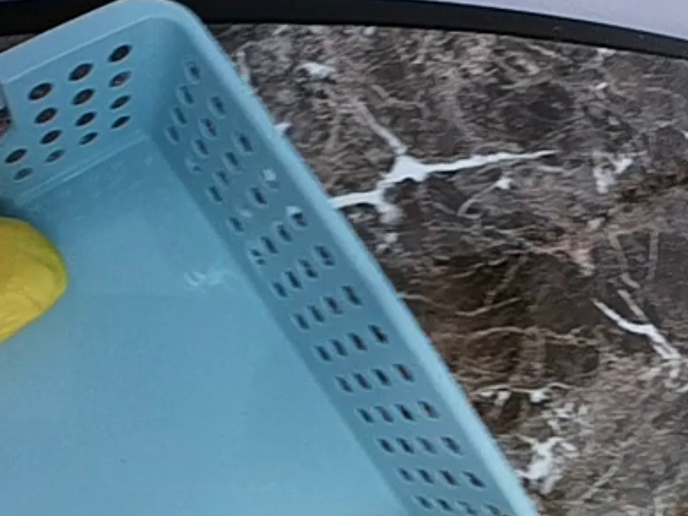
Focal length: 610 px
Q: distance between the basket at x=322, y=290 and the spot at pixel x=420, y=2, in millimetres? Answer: About 222 millimetres
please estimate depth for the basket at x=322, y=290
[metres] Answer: About 0.202 metres
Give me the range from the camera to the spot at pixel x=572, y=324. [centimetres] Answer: About 31.0 centimetres
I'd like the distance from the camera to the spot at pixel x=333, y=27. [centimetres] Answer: About 30.4 centimetres
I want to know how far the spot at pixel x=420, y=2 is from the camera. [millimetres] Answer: About 342 millimetres
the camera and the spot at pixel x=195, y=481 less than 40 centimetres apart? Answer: Yes
